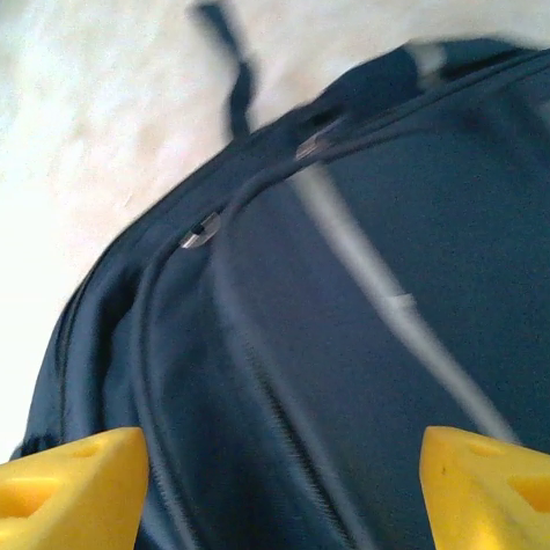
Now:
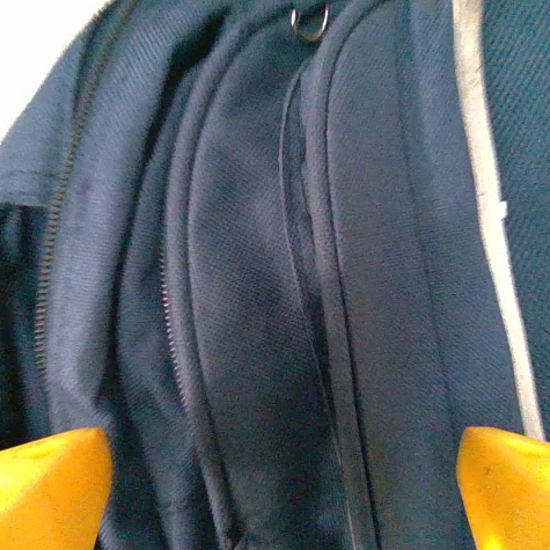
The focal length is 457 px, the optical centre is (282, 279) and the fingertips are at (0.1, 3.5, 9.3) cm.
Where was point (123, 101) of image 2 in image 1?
[79, 341]
